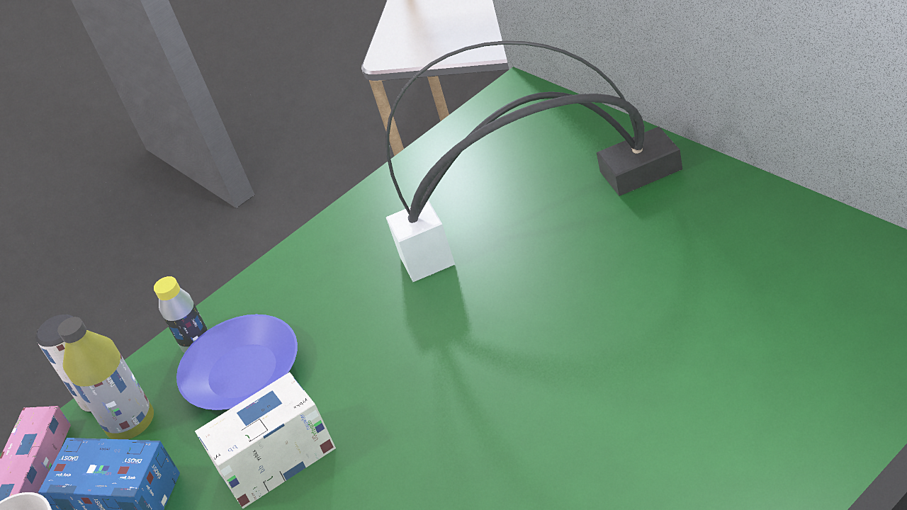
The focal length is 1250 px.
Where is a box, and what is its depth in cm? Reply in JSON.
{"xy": [110, 475], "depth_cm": 142.7}
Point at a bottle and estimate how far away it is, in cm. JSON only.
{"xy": [104, 381], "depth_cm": 148.7}
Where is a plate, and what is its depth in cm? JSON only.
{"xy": [236, 360], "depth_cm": 160.5}
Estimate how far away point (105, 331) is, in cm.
315.6
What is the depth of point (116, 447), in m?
1.457
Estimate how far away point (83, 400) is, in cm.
151.9
